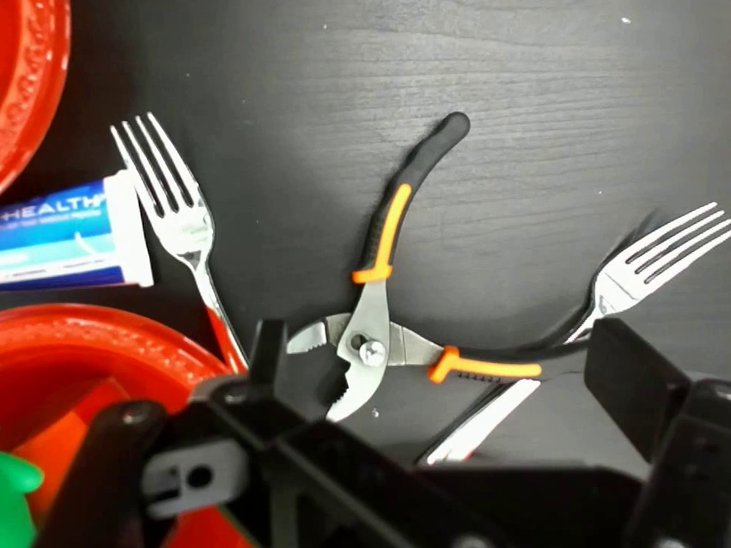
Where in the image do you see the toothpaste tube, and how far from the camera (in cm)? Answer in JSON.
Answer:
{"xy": [29, 236], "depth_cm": 22.4}

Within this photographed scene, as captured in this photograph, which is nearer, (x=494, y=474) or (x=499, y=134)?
(x=494, y=474)

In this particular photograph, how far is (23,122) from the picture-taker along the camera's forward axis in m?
0.193

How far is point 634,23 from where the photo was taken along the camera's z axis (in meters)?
0.274

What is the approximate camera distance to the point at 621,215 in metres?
0.285

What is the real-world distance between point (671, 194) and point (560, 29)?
0.098 metres

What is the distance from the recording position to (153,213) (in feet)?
0.795

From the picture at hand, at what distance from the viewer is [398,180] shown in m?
0.253

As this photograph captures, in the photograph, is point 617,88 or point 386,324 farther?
point 617,88

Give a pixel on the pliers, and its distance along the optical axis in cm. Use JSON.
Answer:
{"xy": [374, 336], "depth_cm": 25.5}

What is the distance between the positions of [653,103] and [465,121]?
98 millimetres

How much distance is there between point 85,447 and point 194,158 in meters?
0.181

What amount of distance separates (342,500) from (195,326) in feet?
0.630

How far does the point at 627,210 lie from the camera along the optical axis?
11.22 inches

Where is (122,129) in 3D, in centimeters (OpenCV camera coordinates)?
(-11.0, -6.5, 24.5)

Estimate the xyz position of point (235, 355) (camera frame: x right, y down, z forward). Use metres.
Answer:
(-0.059, 0.037, 0.249)

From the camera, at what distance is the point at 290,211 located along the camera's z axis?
0.857 ft

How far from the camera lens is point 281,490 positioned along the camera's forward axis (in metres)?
0.094
